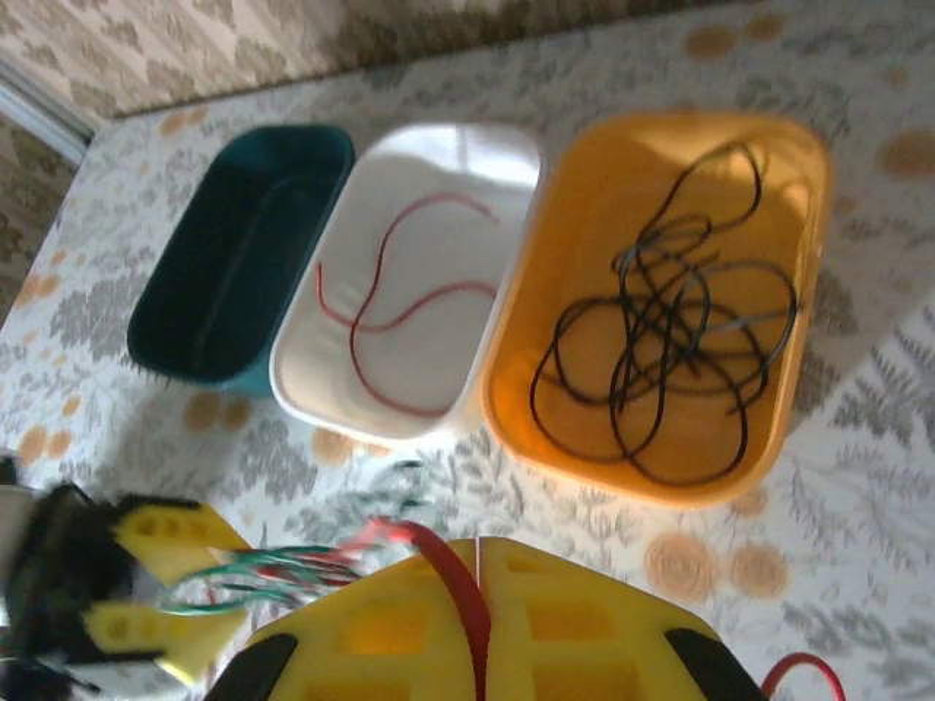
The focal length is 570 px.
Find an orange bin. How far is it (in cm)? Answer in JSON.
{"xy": [611, 181], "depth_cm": 41.7}
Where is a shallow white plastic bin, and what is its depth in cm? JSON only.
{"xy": [440, 196], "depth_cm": 48.3}
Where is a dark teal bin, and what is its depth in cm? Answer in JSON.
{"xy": [219, 291], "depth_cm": 53.9}
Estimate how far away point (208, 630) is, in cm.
25.5
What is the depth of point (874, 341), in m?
0.335
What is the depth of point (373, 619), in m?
0.070
